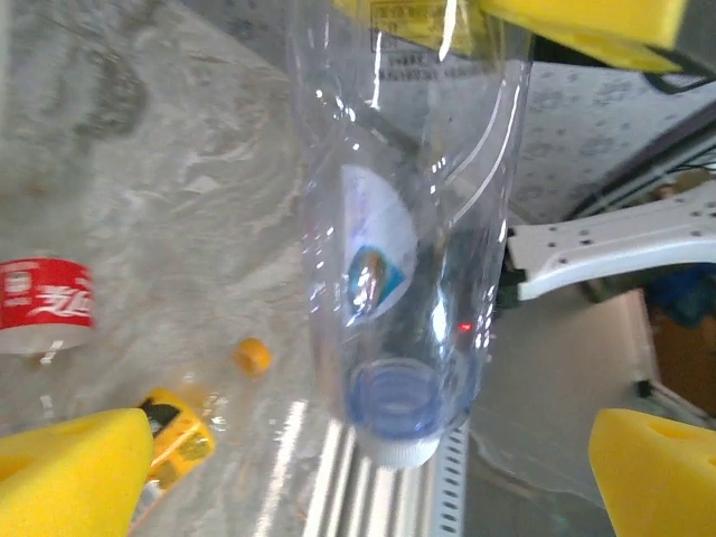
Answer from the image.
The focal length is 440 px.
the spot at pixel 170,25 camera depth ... 51.4 cm.
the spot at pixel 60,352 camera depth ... 31.8 cm.
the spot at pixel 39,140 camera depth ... 37.4 cm.
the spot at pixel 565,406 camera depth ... 61.4 cm.
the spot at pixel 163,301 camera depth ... 37.5 cm.
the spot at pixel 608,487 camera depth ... 8.7 cm.
